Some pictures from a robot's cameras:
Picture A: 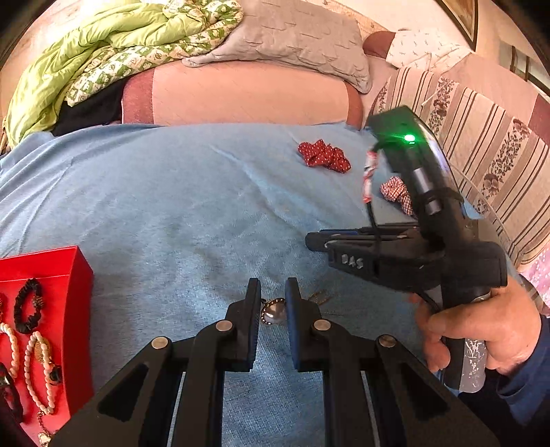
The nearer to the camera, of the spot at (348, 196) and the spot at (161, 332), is the spot at (161, 332).
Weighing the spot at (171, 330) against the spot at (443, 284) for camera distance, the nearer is the spot at (443, 284).
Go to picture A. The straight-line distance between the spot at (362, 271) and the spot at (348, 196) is 22.0 cm.
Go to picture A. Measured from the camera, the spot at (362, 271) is 11.2 cm away.
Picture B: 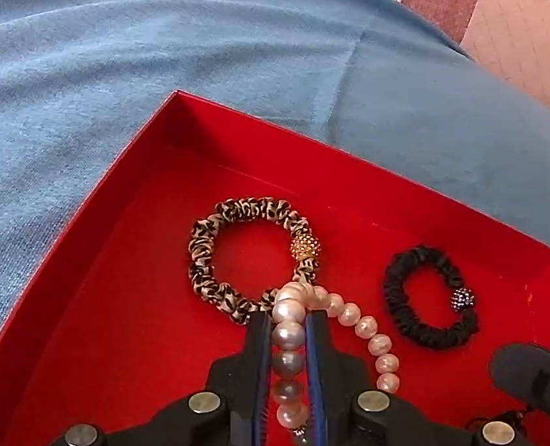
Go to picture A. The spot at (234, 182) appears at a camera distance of 28.2 cm.
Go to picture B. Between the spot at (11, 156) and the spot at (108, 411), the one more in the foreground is the spot at (108, 411).
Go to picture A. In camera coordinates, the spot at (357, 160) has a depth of 42.3 cm.
